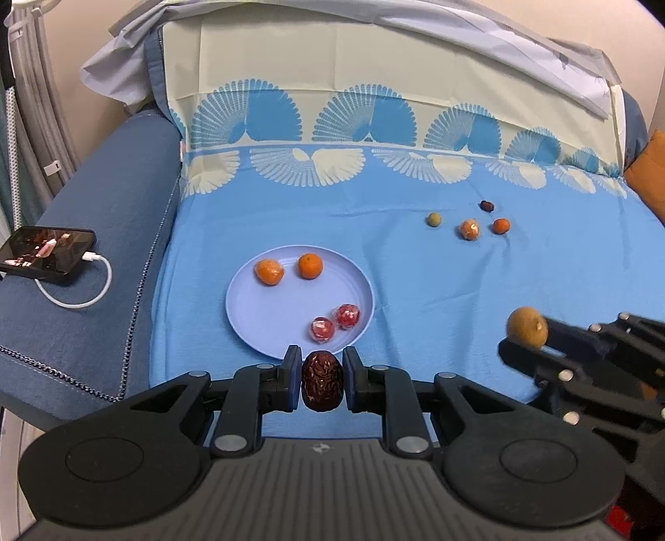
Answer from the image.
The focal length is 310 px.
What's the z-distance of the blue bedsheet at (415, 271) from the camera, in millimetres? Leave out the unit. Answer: 479
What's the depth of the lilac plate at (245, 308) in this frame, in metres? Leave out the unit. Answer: 0.412
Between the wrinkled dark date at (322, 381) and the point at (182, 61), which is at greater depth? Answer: point at (182, 61)
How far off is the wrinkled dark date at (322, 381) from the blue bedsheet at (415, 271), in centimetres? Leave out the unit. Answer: 39.1
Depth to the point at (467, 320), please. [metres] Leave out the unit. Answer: 0.412
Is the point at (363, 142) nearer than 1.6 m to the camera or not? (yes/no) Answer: yes
